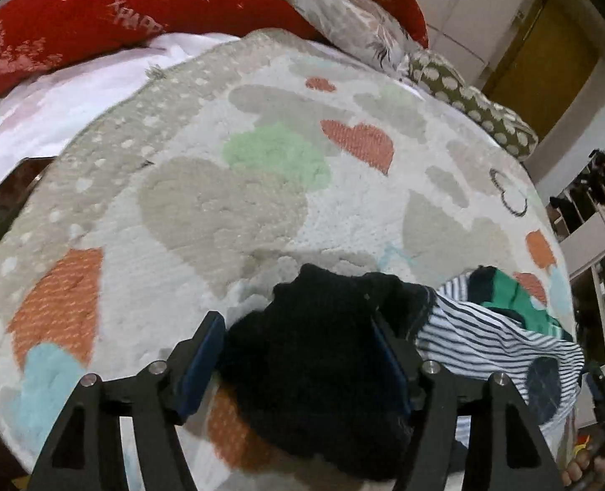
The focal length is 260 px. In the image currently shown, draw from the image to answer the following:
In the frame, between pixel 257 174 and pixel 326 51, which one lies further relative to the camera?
pixel 326 51

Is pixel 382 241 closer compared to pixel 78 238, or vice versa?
pixel 78 238

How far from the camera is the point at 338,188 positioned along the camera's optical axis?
218 millimetres

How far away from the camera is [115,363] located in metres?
0.101

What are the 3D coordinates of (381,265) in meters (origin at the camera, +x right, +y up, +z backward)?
(0.059, -0.015, -0.186)

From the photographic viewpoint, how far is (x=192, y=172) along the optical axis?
0.606 ft

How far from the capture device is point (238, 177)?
19.4 cm

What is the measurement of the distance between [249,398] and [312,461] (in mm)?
53

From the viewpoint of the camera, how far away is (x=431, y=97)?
491mm

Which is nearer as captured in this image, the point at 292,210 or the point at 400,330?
the point at 400,330

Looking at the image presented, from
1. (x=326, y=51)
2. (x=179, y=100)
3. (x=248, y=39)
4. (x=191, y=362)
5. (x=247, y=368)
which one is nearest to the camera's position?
(x=191, y=362)

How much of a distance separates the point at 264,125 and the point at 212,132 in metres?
0.054

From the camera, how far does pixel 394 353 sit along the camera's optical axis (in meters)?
0.084

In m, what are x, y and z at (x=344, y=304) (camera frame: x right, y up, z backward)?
(0.020, -0.028, -0.120)

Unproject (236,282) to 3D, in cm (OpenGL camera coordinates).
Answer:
(-4.0, -2.2, -15.0)

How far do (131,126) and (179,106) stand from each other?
57mm

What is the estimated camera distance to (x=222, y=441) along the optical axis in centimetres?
9.9

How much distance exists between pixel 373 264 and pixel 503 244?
0.224 m

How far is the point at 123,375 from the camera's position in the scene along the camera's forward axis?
0.099 meters

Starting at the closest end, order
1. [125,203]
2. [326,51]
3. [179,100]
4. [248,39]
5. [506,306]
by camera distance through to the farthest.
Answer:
[125,203] < [506,306] < [179,100] < [248,39] < [326,51]

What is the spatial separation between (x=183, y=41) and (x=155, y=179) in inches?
15.27

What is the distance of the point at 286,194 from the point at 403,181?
13.4cm

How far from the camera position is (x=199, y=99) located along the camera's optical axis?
23.5 centimetres
